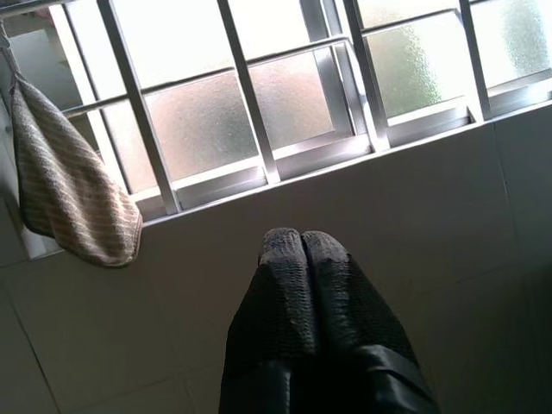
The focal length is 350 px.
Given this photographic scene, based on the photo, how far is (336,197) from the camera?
524 mm

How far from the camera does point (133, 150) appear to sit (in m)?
0.566

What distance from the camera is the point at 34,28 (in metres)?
0.513

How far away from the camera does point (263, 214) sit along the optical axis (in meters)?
0.514

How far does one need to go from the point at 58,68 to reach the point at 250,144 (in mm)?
312

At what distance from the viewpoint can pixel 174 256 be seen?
501mm

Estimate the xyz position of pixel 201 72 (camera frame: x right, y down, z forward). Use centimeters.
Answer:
(-12.4, -22.0, 56.1)

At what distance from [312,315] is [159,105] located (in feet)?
1.850

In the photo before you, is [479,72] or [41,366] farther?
[479,72]

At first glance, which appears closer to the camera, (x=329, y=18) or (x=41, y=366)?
(x=41, y=366)

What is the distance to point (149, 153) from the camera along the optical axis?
528 mm

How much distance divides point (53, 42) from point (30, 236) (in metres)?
0.291

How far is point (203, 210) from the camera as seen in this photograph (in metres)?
0.502

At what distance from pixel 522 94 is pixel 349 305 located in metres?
0.745

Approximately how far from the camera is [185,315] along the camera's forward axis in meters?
0.516

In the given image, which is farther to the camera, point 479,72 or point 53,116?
point 479,72

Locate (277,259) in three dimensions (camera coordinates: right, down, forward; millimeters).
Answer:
(0, 11, 75)

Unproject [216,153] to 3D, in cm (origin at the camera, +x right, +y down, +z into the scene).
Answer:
(-10.4, -9.3, 59.3)

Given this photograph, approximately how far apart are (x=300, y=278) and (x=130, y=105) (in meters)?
0.566

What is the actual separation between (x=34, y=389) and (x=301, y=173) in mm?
513

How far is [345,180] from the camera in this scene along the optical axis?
52.3 centimetres
